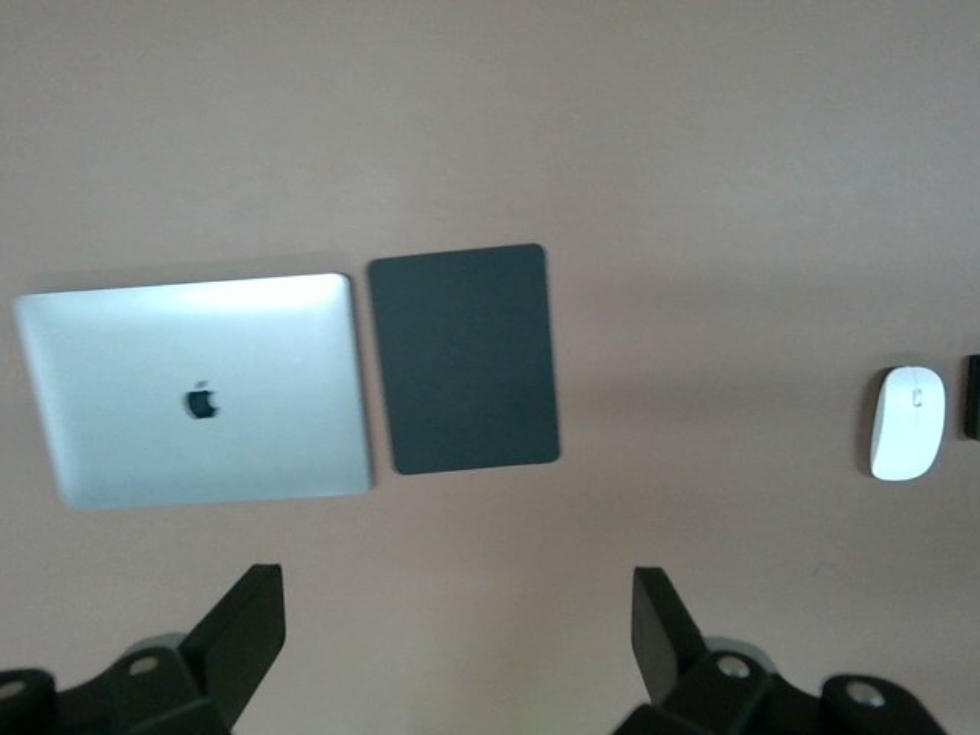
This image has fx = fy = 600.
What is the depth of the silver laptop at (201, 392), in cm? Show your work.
Real size ≈ 31.1 cm
Endpoints: (39, 404), (360, 382)
Size in the image = sqrt((360 - 39)^2 + (404 - 382)^2) = 322 px
Distance = focal length * real size / size in the image = 600 * 31.1 / 322 = 58.0 cm
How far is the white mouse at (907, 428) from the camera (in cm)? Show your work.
Real size ≈ 11.0 cm
Endpoints: (900, 479), (917, 367)
Size in the image = sqrt((917 - 900)^2 + (479 - 367)^2) = 113 px
Distance = focal length * real size / size in the image = 600 * 11.0 / 113 = 58.4 cm
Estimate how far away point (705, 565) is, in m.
0.605
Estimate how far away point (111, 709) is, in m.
0.095
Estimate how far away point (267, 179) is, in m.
0.522
